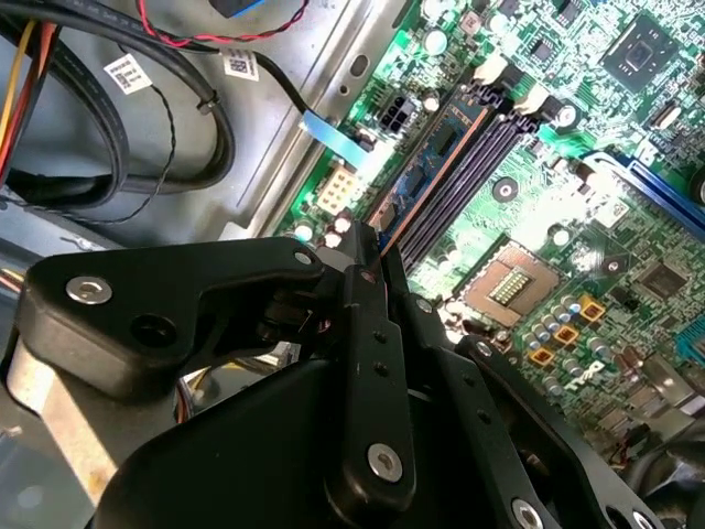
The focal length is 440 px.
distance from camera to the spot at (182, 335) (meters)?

about 0.069 m

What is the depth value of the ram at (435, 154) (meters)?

about 0.187 m

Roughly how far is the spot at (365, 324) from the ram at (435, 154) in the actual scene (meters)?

about 0.116 m

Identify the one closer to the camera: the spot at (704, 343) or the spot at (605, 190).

the spot at (605, 190)

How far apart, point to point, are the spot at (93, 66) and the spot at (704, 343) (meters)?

about 0.333 m

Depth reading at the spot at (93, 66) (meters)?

about 0.186 m

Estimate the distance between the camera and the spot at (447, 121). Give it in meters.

about 0.182 m

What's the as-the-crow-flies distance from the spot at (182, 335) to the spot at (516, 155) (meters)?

about 0.172 m

